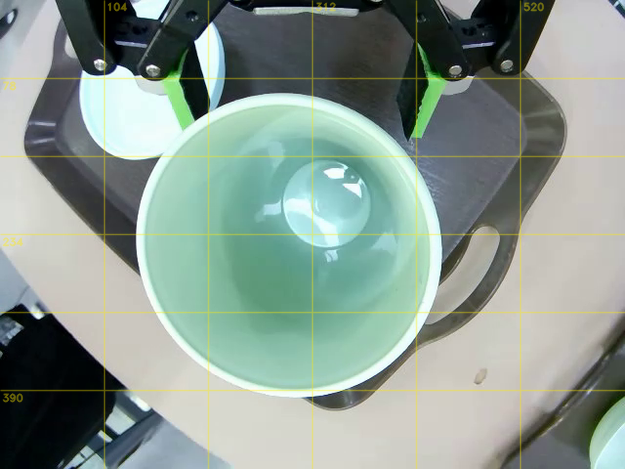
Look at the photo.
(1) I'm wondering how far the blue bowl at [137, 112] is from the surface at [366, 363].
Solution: That's roughly 21.2cm.
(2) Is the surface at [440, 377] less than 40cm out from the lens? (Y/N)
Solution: Y
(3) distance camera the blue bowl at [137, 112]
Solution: The blue bowl at [137, 112] sits about 21.4cm away.
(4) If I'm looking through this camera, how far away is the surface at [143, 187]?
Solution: It's about 26.8cm away.
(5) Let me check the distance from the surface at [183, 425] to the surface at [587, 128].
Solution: Somewhere around 46.3cm.
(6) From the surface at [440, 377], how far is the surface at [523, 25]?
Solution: About 27.0cm.
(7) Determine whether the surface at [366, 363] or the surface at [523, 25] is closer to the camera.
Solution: The surface at [523, 25], I think.
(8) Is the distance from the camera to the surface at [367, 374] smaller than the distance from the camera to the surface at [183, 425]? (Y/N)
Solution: Y
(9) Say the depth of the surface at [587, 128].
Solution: 21.6cm from the camera.
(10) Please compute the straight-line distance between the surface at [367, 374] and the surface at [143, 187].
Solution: Around 24.2cm.
